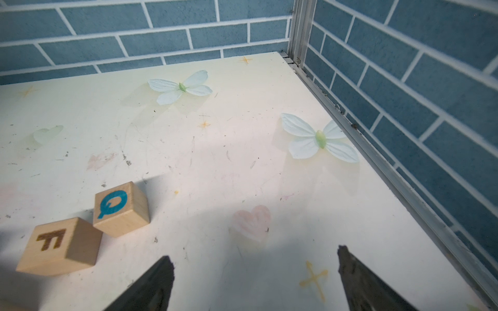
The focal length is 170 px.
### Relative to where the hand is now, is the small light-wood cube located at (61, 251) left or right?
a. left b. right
a.

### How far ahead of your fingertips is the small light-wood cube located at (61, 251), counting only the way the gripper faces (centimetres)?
2.0 centimetres

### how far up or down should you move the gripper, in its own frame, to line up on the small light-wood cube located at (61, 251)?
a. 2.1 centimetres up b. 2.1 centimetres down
b.

